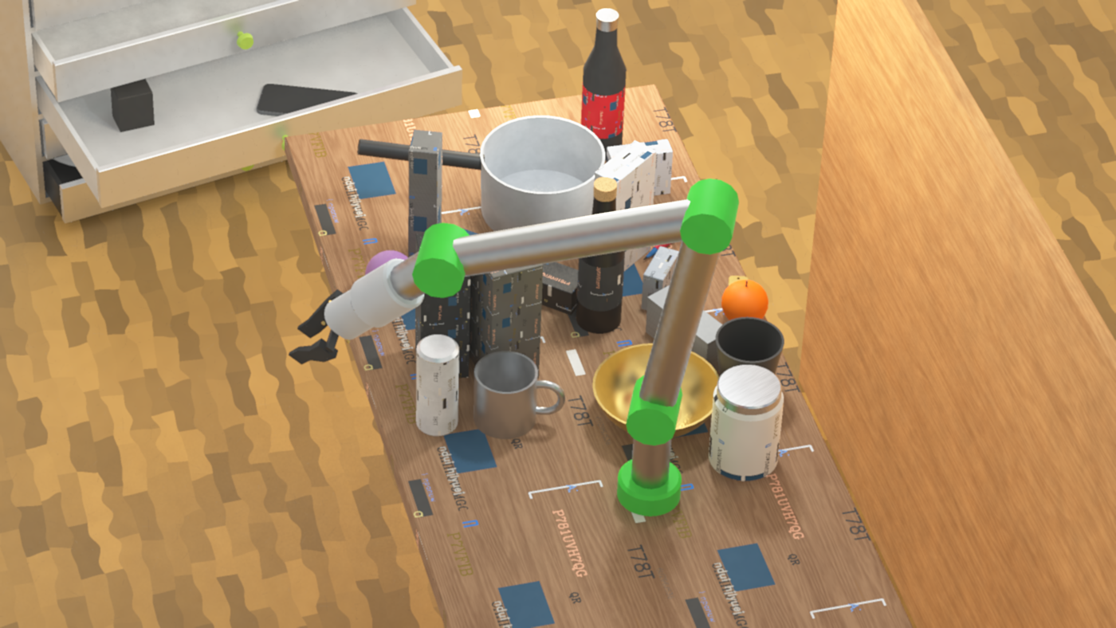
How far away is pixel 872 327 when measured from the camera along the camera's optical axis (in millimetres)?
5043

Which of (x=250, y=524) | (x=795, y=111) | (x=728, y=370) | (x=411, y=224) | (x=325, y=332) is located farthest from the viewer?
(x=795, y=111)

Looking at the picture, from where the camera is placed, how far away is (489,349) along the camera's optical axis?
4.420m

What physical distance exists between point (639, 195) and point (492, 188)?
210 mm

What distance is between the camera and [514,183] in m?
4.776

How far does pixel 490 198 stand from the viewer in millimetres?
4672

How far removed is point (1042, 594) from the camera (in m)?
4.511

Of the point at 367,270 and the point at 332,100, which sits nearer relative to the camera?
the point at 367,270

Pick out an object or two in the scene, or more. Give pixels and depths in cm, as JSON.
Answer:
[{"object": "bottle", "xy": [601, 273], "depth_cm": 448.1}, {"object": "box", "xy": [658, 273], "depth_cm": 455.2}]

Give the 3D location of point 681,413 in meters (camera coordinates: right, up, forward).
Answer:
(0.159, -0.128, 4.434)

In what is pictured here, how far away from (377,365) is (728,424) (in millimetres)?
498

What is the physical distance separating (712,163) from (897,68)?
1.125 meters

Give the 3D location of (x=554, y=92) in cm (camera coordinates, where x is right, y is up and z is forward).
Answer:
(-0.6, 38.6, 599.5)

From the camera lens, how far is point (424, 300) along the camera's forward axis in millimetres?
4379

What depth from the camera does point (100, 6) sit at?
18.089ft

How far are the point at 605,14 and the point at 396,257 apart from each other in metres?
0.457

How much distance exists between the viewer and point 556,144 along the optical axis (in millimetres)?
4770

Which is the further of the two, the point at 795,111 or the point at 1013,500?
the point at 795,111
